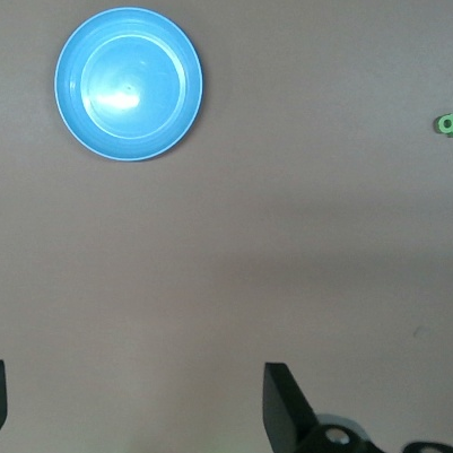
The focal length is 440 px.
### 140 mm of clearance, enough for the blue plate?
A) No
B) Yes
A

